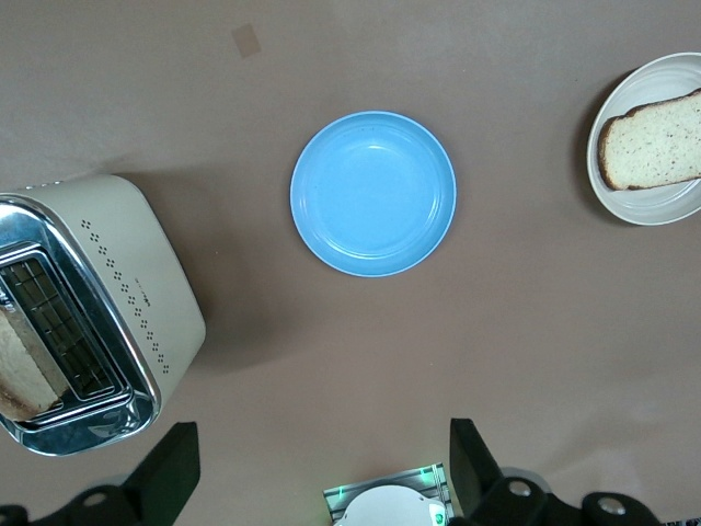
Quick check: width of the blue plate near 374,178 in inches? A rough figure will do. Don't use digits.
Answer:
Eight inches
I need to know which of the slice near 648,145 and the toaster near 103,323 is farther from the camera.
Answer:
The slice
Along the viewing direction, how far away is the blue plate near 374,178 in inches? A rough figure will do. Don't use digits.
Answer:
Twenty inches
